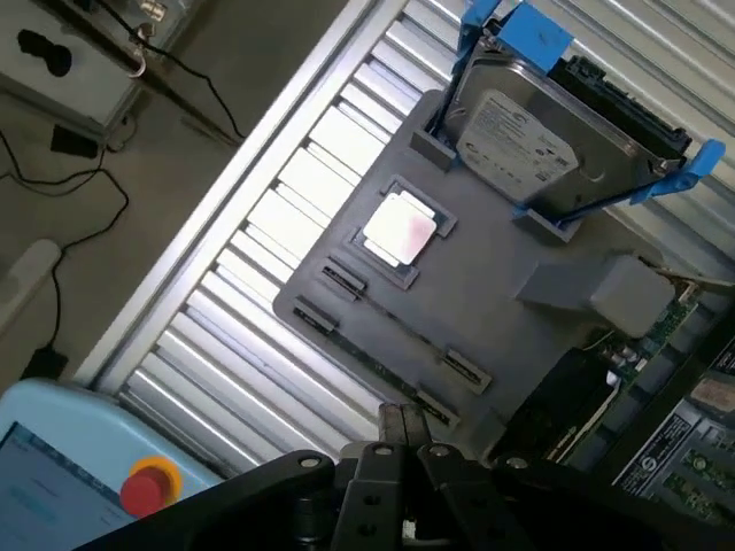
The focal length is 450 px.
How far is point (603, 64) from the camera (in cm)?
33.9
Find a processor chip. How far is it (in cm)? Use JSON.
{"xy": [399, 229], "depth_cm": 32.3}
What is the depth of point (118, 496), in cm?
31.5
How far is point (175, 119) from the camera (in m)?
1.21
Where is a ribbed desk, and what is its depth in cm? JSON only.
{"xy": [286, 217], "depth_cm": 34.7}
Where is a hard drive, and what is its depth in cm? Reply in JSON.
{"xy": [523, 138], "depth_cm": 23.6}
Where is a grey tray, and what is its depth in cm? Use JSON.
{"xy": [494, 303], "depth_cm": 33.5}
